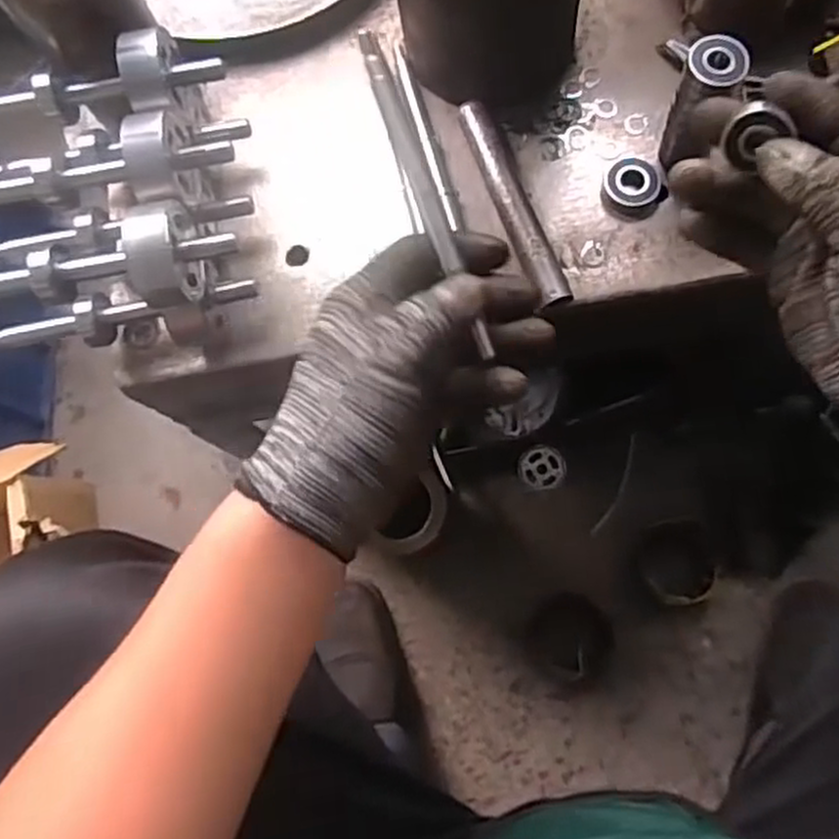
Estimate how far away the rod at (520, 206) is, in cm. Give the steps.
Endpoints: (467, 102), (557, 307)
Real span ≈ 13.5 cm
Span in pixels = sqrt((557 - 467)^2 + (307 - 102)^2) = 224 px
Focal length ≈ 760 px
Depth = focal length * real span / span in pixels = 760 * 13.5 / 224 = 45.8 cm
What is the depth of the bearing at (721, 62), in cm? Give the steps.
Endpoints: (684, 62), (750, 62)
Real span ≈ 3.4 cm
Span in pixels = 750 - 684 = 66 px
Depth = focal length * real span / span in pixels = 760 * 3.4 / 66 = 39.2 cm
